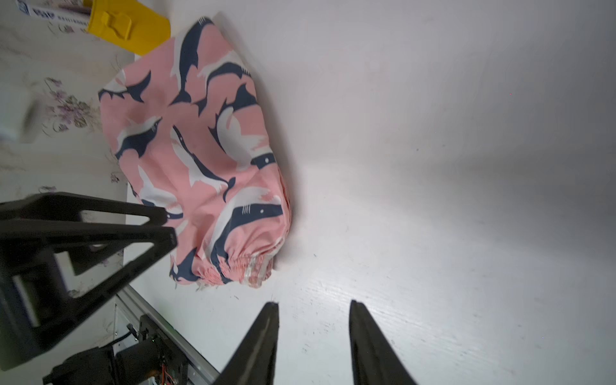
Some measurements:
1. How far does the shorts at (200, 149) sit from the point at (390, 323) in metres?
My estimate is 0.297 metres.
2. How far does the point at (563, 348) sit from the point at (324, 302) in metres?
My estimate is 0.167 metres.
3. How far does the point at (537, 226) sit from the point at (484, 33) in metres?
My estimate is 0.128 metres.
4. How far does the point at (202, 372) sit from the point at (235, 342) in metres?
My estimate is 0.110 metres.
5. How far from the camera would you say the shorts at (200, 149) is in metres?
0.301 metres or so.
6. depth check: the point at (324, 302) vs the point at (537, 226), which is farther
The point at (324, 302) is further away.
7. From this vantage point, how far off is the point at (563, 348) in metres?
Somewhere near 0.131 metres.
